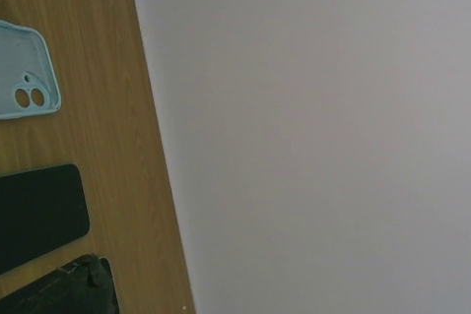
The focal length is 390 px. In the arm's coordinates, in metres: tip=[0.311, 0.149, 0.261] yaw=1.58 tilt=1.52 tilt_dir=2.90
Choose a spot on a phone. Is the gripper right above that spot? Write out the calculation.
Phone: pixel (32, 212)
Spot straight below the gripper: left of the image
Error right in the image ≈ 0.109 m
Error up in the image ≈ 0.147 m
Image right, in the arm's axes = (cos(yaw), sin(yaw)) = (cos(1.58), sin(1.58)) = (-0.009, 1.000)
Image up, in the arm's axes = (-sin(yaw), cos(yaw)) = (-1.000, -0.009)
Move = error right × image right + error up × image up = 0.109 × (-0.009, 1.000) + 0.147 × (-1.000, -0.009) = (-0.148, 0.108) m
New position = tip + move = (0.311, 0.149) + (-0.148, 0.108) = (0.163, 0.257) m
Length of the move = √((-0.148)² + 0.108²) = 0.183 m
Lined up (within 0.02 m)? 0.183 ≥ 0.02, so no
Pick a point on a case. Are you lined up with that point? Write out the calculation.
Case: pixel (15, 74)
Spot straight below the gripper: left of the image
Error right in the image ≈ 0.028 m
Error up in the image ≈ 0.230 m
Image right, in the arm's axes = (cos(yaw), sin(yaw)) = (cos(1.58), sin(1.58)) = (-0.009, 1.000)
Image up, in the arm's axes = (-sin(yaw), cos(yaw)) = (-1.000, -0.009)
Move = error right × image right + error up × image up = 0.028 × (-0.009, 1.000) + 0.230 × (-1.000, -0.009) = (-0.230, 0.026) m
New position = tip + move = (0.311, 0.149) + (-0.230, 0.026) = (0.081, 0.175) m
Length of the move = √((-0.230)² + 0.026²) = 0.231 m
Lined up (within 0.02 m)? 0.231 ≥ 0.02, so no
